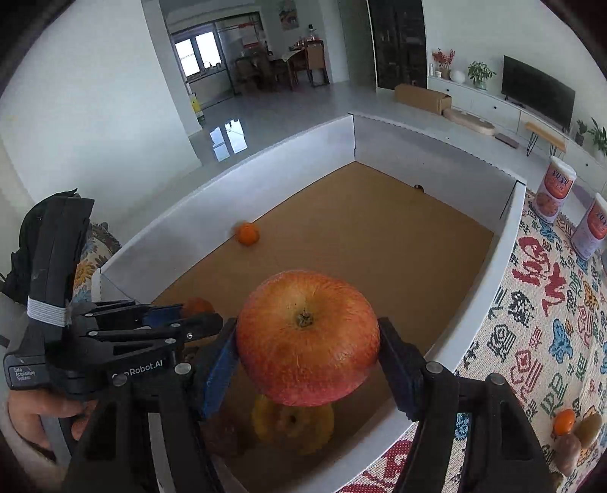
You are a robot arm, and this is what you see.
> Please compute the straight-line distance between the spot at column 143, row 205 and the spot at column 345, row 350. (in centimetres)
It's about 213.1 cm.
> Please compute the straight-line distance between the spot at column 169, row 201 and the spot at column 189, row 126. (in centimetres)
It's about 168.8 cm.
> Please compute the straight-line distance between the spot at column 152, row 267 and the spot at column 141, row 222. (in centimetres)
It's about 160.9 cm.
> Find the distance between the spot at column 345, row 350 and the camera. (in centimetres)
Close to 8.7 cm.
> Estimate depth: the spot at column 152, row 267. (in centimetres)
26.5 cm.
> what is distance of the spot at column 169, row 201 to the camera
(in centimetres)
152.8 cm.
